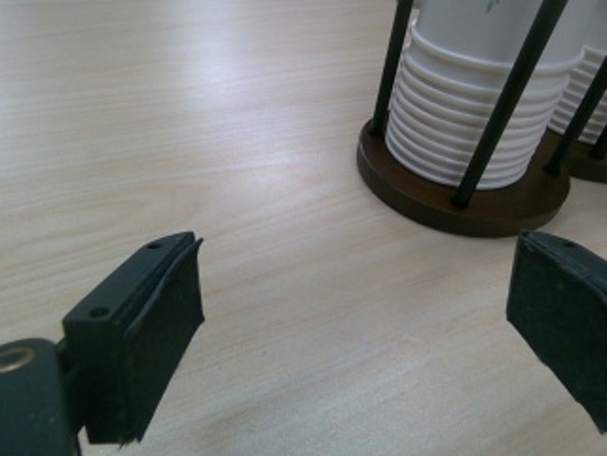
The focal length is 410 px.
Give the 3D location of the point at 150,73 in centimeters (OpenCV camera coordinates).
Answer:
(-10.6, -10.8, 28.7)

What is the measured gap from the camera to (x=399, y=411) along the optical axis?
0.122 meters

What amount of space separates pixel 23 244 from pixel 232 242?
0.265ft

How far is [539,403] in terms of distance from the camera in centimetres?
12.6

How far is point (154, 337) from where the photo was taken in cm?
6.9

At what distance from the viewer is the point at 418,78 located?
17.1 centimetres

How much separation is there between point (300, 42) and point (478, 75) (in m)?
0.234

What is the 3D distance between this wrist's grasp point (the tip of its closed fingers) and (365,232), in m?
0.068

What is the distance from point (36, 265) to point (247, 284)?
79 millimetres

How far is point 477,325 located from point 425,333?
0.020 meters

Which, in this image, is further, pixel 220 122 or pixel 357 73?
pixel 357 73

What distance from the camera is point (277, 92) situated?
0.278 m

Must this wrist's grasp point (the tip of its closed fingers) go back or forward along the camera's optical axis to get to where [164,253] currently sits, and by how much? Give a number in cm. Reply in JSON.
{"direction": "back", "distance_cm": 3.4}

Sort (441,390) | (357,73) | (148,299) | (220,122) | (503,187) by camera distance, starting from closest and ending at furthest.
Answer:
(148,299)
(441,390)
(503,187)
(220,122)
(357,73)

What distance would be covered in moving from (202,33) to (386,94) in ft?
0.742

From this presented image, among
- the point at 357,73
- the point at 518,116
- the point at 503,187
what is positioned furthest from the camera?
the point at 357,73

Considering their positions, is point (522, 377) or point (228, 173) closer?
point (522, 377)

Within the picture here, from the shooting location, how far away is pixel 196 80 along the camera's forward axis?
28.3 centimetres

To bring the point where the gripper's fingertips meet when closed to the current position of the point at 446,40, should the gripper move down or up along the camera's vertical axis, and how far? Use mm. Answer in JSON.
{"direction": "up", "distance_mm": 78}

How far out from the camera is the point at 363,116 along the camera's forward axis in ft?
0.846

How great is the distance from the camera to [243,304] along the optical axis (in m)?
0.148

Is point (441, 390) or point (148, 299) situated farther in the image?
point (441, 390)

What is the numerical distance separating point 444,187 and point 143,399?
156 millimetres

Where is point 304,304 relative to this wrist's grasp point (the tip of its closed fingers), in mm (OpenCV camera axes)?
(-13, 21, 37)

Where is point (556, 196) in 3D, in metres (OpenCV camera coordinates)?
(0.118, -0.015, 0.187)

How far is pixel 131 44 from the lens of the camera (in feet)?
1.063

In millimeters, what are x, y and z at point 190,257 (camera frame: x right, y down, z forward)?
(-22, 6, 83)
